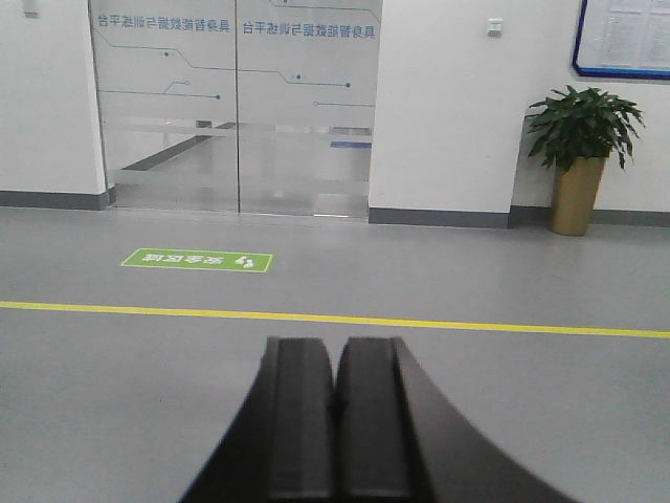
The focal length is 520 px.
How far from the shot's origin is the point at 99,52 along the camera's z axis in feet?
10.841

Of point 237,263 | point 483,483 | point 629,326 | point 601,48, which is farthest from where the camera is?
point 601,48

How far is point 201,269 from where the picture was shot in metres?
2.609

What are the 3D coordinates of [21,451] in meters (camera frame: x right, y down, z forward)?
(-0.825, 0.566, 1.379)

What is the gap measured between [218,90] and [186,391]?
2.236 metres

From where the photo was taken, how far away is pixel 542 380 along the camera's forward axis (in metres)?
1.792

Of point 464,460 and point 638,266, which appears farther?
point 638,266

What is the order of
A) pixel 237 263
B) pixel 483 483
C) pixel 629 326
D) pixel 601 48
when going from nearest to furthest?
pixel 483 483 → pixel 629 326 → pixel 237 263 → pixel 601 48

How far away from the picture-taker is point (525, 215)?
11.805ft

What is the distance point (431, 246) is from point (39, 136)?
8.548 ft

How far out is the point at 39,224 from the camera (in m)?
3.225

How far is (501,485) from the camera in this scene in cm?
7.7

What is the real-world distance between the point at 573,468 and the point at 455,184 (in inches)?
89.01

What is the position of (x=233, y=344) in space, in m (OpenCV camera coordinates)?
(-0.375, 0.403, 1.938)

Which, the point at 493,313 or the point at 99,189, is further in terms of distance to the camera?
the point at 99,189

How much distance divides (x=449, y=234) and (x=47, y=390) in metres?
2.394

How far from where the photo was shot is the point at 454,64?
10.547 feet

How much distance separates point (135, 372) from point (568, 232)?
111.41 inches

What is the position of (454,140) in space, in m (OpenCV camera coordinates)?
(0.776, -0.617, 3.353)

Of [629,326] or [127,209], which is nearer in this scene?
[629,326]

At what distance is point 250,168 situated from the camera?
3492mm

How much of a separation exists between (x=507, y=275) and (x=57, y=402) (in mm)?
2080

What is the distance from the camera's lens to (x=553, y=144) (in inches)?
129.04
